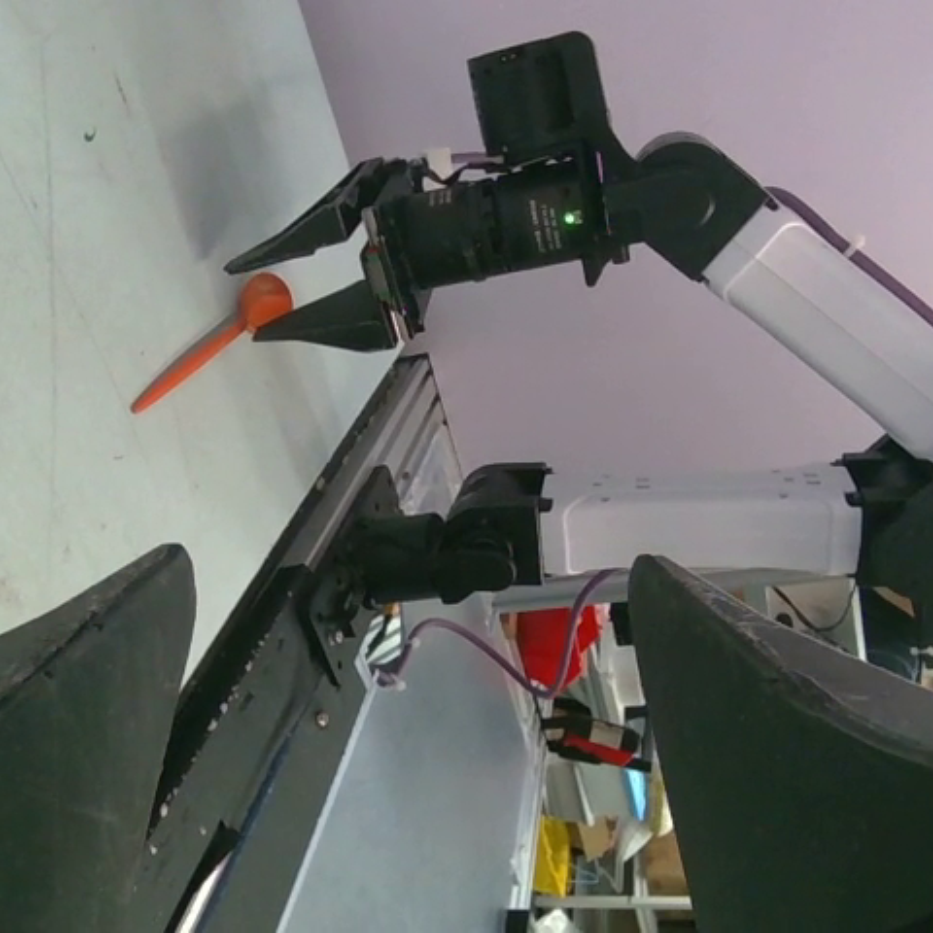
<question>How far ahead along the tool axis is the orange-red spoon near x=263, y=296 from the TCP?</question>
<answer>13.4 inches along the approach axis.</answer>
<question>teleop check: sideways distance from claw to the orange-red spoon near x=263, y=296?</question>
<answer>About 3.8 inches left.</answer>
